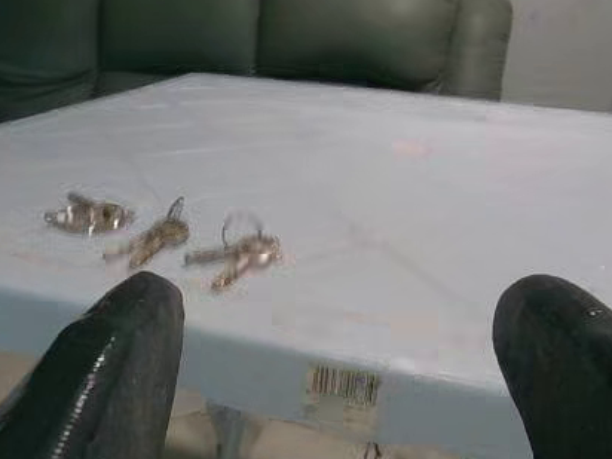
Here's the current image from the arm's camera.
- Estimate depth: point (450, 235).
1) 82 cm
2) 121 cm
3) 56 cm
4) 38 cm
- 4
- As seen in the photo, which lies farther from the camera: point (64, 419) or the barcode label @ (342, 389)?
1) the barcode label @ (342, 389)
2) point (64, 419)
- 1
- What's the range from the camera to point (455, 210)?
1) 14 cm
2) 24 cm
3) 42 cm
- 3
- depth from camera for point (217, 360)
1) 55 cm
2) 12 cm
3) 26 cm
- 3
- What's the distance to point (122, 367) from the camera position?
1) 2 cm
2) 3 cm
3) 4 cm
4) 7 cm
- 4
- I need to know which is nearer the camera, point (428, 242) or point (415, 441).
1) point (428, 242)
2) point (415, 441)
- 2
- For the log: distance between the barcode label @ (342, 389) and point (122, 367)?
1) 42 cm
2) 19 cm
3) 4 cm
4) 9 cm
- 2
